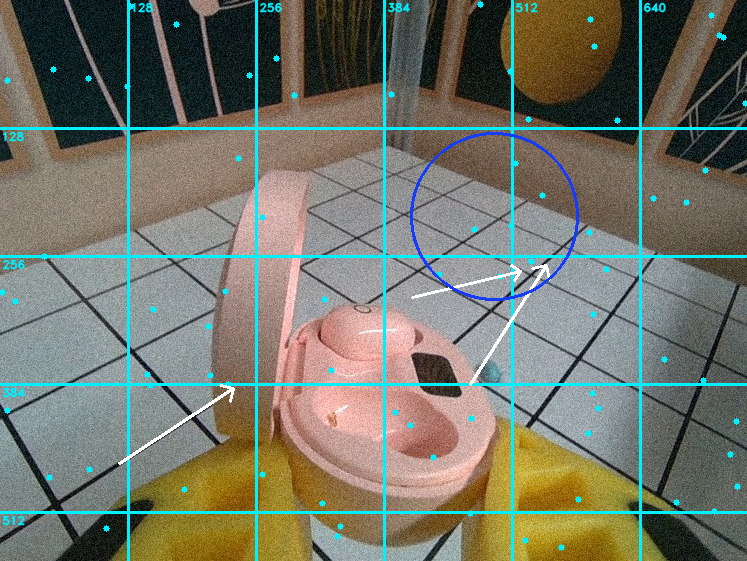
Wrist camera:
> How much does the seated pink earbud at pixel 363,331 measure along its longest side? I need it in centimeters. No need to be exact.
Looks like 2 centimetres.
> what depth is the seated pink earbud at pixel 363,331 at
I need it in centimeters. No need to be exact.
I'd say 10 centimetres.
